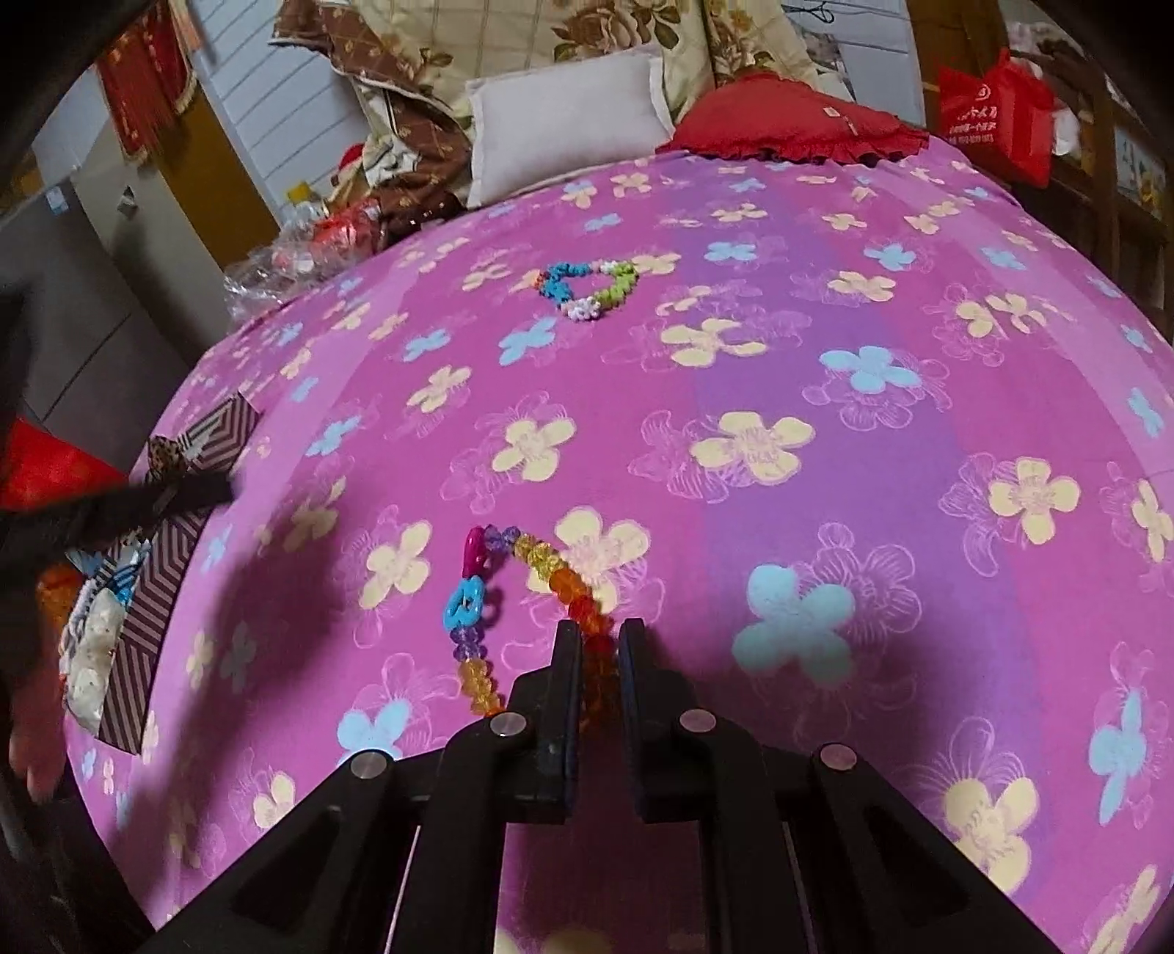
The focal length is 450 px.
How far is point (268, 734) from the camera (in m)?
0.143
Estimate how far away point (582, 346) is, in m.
0.226
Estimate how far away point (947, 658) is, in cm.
9.4
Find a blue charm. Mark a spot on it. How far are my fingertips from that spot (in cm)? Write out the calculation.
Where the fingertips would meet: at (595, 645), depth: about 12.9 cm
Blue charm: at (467, 601), depth: about 14.9 cm
Forward = object depth - fingertip depth = 14.9 - 12.9 = 2.0 cm
Right of the fingertips: about -4.4 cm
Down from the fingertips: about -0.9 cm
Distance = sqrt(forward^2 + right^2 + down^2) = sqrt(2.0^2 + (-4.4)^2 + (-0.9)^2) = 4.9 cm
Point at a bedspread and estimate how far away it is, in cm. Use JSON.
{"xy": [866, 448], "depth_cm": 14.1}
